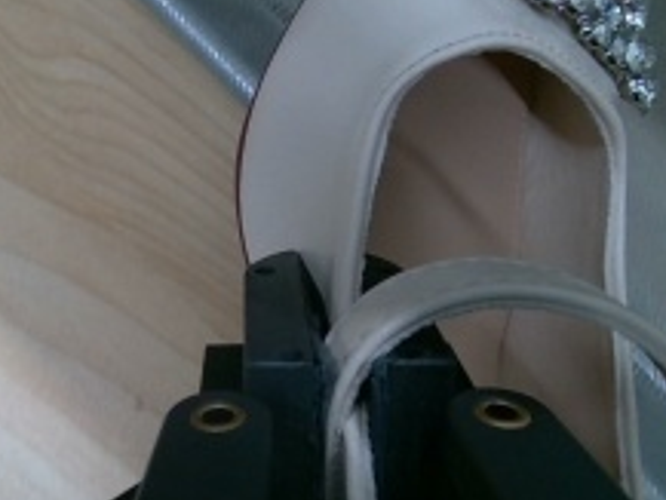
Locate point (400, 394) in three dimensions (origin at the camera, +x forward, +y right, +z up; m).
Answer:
(0.080, 0.008, -0.017)

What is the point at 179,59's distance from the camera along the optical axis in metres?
0.179

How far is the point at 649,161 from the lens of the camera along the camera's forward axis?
202 mm

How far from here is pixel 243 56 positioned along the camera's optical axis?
180 mm

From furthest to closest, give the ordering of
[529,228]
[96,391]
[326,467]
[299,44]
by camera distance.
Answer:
[529,228]
[96,391]
[299,44]
[326,467]

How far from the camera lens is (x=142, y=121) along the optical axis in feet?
0.572

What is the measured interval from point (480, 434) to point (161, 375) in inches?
4.40

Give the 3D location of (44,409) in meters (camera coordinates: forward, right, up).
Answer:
(0.157, -0.071, -0.039)

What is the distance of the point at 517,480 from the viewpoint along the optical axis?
0.064m

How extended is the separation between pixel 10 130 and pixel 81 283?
4.5 centimetres

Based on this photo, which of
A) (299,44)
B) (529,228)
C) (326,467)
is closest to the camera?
(326,467)

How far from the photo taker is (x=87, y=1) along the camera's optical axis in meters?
0.177

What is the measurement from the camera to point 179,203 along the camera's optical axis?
0.567ft

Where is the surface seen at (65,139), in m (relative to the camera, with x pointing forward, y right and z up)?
(0.169, -0.070, 0.029)

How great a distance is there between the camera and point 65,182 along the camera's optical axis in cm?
16.7

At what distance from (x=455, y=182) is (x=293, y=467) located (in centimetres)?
12.0

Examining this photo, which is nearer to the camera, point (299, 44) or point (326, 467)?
point (326, 467)

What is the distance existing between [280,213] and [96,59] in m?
0.086

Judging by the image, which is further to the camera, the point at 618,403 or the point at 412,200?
the point at 412,200

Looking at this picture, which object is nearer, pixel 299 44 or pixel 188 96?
pixel 299 44

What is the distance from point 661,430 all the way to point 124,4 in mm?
186

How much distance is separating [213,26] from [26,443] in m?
0.119

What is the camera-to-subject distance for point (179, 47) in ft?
0.591
